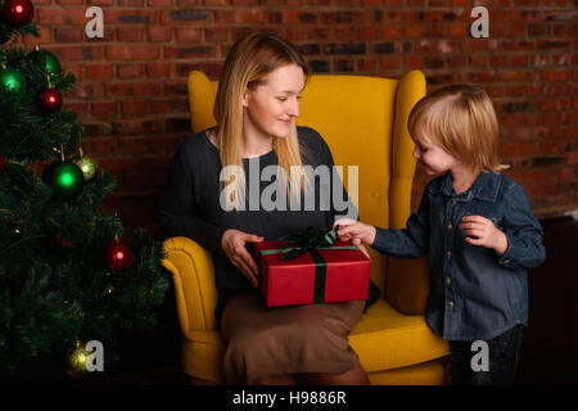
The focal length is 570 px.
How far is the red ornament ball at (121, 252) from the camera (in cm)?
158.4
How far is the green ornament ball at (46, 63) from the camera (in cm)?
156.3
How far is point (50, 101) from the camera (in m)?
1.497
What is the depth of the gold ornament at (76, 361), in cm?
167.1
